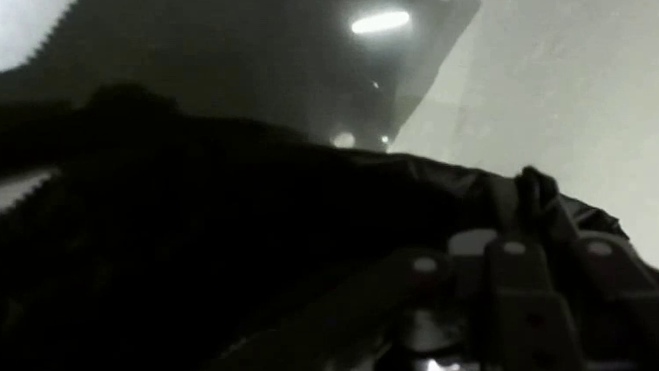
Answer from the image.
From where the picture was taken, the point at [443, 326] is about 121 mm away.
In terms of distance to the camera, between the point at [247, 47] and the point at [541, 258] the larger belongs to the point at [247, 47].
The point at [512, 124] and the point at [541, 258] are 257 mm apart.
